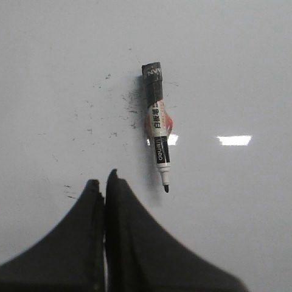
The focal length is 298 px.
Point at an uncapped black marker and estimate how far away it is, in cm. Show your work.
Pixel: (157, 128)
Endpoints: (151, 63), (164, 189)
Apparent size = √((164 - 151)² + (189 - 63)²) = 127 px
Physical size ≈ 13.9 cm
Distance from the camera = focal length × physical size / apparent size = 298 × 13.9 / 127 = 32.6 cm
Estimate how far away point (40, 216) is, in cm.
35.6
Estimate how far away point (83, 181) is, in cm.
35.5
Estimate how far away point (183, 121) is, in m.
0.351
